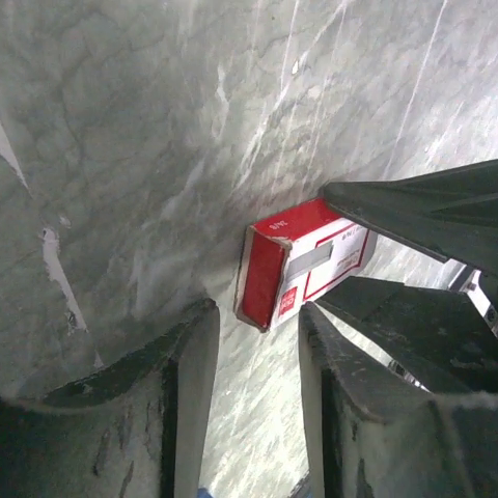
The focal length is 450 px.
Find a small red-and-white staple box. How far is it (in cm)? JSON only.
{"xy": [307, 248], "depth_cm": 15.3}
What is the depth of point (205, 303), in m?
0.134
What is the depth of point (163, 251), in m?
0.122
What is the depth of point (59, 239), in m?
0.095
